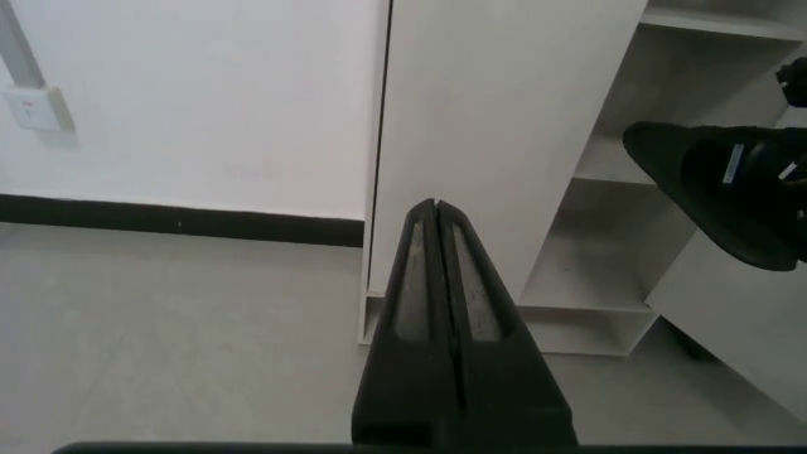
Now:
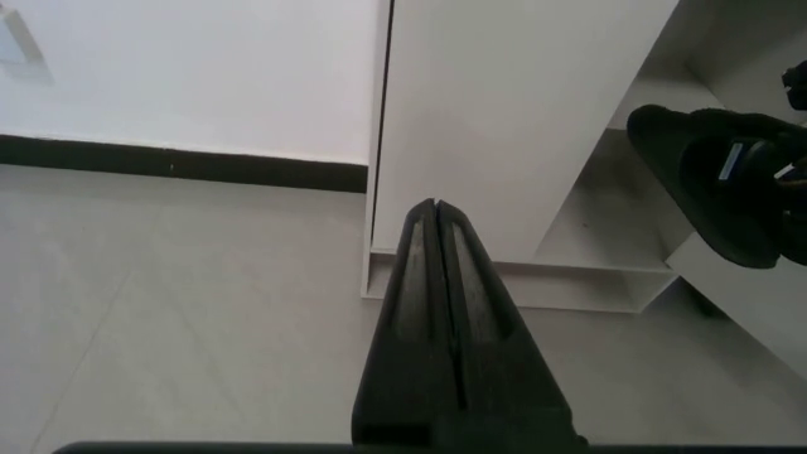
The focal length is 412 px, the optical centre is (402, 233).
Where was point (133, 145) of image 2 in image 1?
[145, 204]
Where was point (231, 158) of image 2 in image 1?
[236, 215]
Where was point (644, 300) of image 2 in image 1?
[631, 342]
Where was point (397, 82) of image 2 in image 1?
[390, 139]
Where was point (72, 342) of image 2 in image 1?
[73, 391]
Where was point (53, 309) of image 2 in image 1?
[57, 359]
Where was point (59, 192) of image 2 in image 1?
[72, 248]
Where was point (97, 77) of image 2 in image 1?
[120, 143]
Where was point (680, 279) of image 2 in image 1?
[661, 318]
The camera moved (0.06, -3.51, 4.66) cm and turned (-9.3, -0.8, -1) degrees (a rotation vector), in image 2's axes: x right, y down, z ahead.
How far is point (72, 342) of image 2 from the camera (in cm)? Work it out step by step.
Match in image 1: (73, 391)
Lens distortion: small
With the camera's turn undone = (73, 391) rotated by (9.3, 0.8, 1) degrees = (95, 312)
Disparity in y = 312 − 342 = -30 px
Pixels from centre = 312 − 233 = 79 px
Depth = (focal length × move down − pixels from centre × move ahead) / disparity = (412 × (-3.51) − 79 × 4.66) / (-30) = (-1446.12 − 368.14) / (-30) = -1814.26 / (-30) = 60.5 cm
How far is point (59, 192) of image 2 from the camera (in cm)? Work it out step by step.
Match in image 1: (72, 248)
Lens distortion: small
With the camera's turn undone = (72, 248) rotated by (9.3, 0.8, 1) degrees = (79, 175)
Disparity in x = 79 − 59 = 20 px
Pixels from centre = 79 − 402 = -323 px
Depth = (focal length × move right − pixels from centre × move ahead) / disparity = (412 × 0.06 − (-323) × 4.66) / 20 = (24.72 − (-1505.18)) / 20 = 1529.9 / 20 = 76.5 cm
